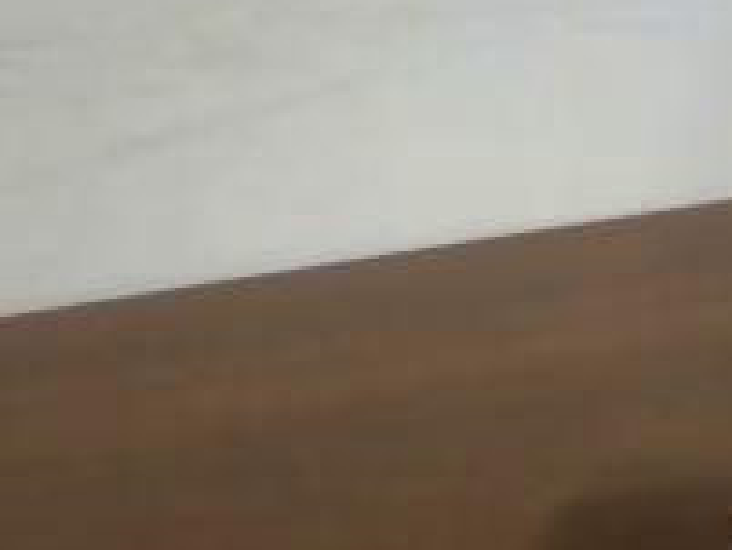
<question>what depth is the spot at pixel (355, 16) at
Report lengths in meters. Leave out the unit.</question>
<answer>0.605</answer>
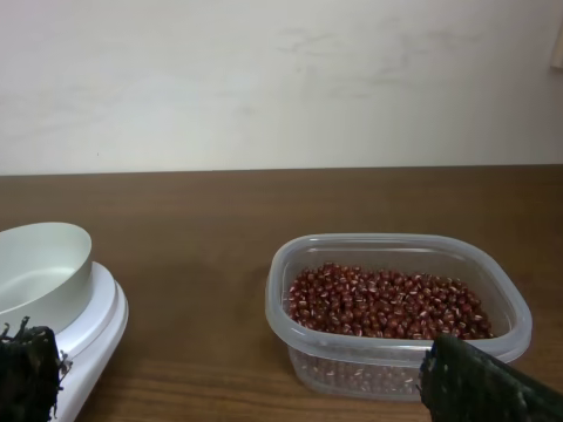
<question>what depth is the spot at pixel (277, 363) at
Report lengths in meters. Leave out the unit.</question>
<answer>0.297</answer>
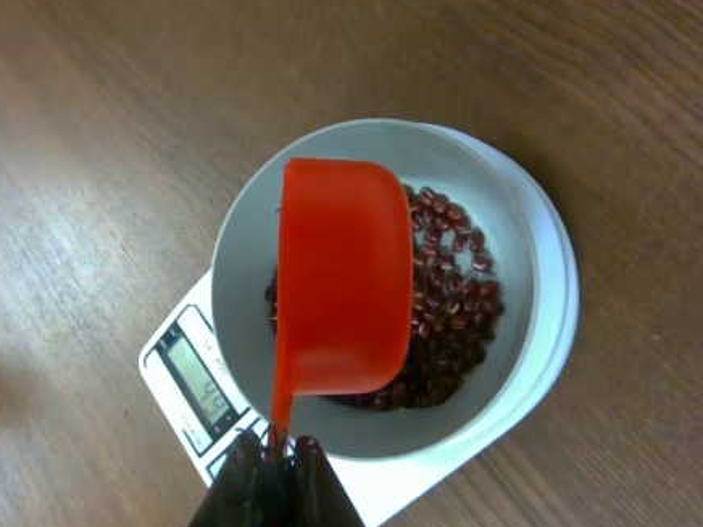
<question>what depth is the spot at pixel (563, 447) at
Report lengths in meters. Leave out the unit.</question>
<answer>0.236</answer>
